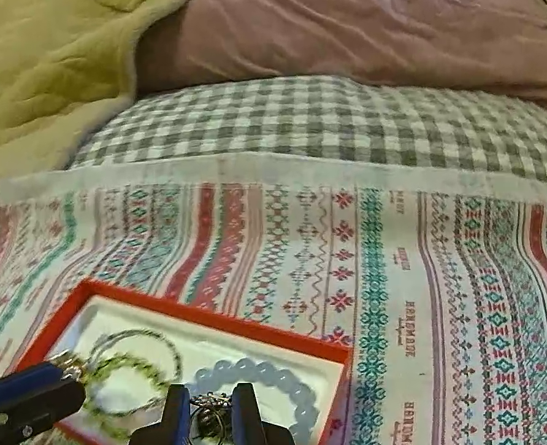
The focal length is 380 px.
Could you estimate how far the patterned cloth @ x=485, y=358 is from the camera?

about 20.6 centimetres

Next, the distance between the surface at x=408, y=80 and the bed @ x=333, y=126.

about 21.5 centimetres

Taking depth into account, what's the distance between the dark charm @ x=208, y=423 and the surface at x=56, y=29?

about 74.4 centimetres

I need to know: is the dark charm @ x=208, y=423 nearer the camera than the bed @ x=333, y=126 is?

yes

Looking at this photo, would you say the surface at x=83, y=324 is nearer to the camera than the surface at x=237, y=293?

yes

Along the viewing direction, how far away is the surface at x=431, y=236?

about 30.6 centimetres

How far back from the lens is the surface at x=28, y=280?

about 30.7 centimetres

